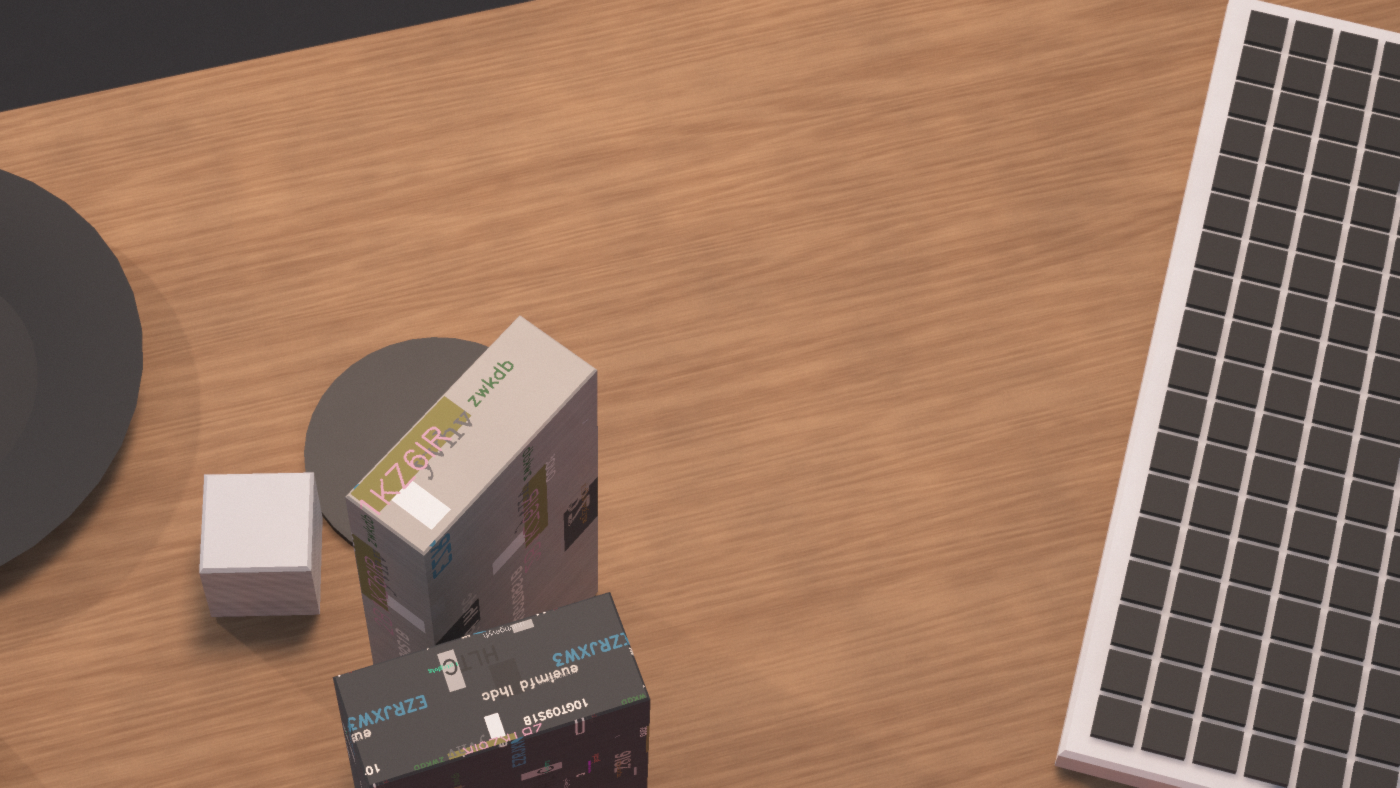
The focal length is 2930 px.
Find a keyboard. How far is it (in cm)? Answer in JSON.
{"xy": [1264, 442], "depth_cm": 112.5}
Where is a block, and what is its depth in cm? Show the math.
Location: (261, 544)
Edges: (261, 474), (261, 615)
Apparent size = 615 - 474 = 141 px
True size: about 5.4 cm
Depth = focal length * true size / apparent size = 2930 * 5.4 / 141 = 112.2 cm
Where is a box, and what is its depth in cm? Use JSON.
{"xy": [483, 501], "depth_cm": 93.8}
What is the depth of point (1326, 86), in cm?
121.1
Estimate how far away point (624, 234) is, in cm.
118.3
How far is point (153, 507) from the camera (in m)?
1.12
